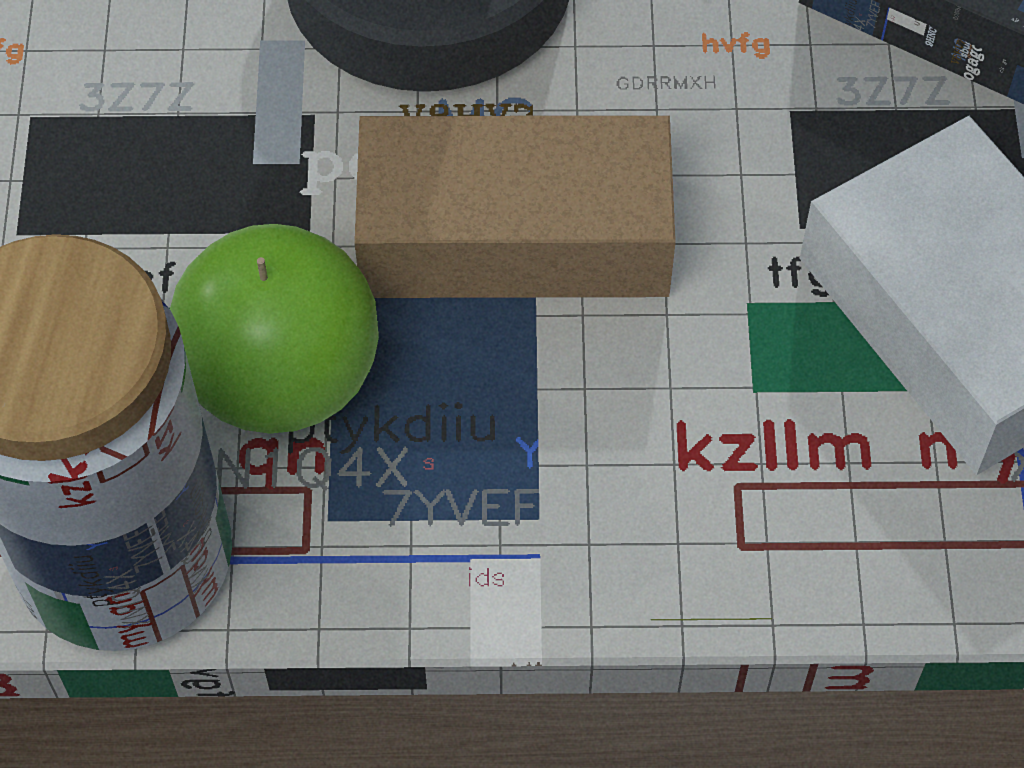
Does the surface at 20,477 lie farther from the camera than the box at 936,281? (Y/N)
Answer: N
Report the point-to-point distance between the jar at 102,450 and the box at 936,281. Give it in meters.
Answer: 0.293 m
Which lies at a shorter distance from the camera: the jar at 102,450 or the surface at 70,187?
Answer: the jar at 102,450
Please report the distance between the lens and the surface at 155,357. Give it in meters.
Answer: 0.614 m
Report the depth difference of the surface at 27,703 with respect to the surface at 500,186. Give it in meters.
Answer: 0.739 m
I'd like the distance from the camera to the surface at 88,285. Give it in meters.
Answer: 0.625 m
